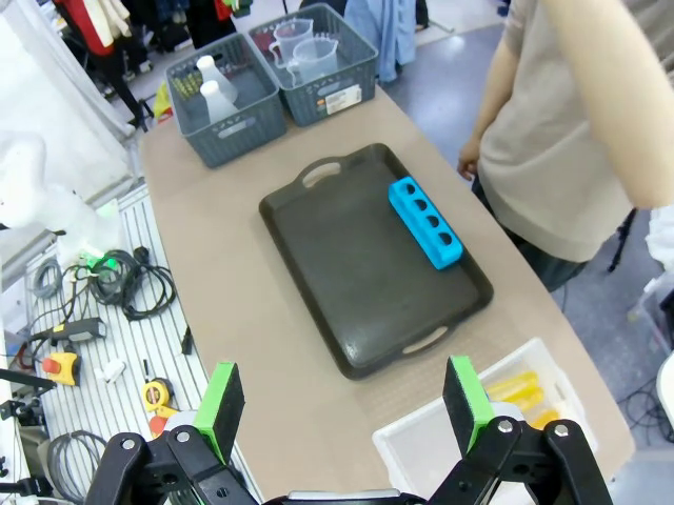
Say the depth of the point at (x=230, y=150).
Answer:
791 mm.
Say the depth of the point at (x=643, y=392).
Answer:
1227 mm.
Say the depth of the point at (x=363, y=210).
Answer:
718 mm.
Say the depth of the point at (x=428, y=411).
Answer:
519 mm.
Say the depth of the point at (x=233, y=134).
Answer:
752 mm.
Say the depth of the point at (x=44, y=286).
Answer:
916 mm.
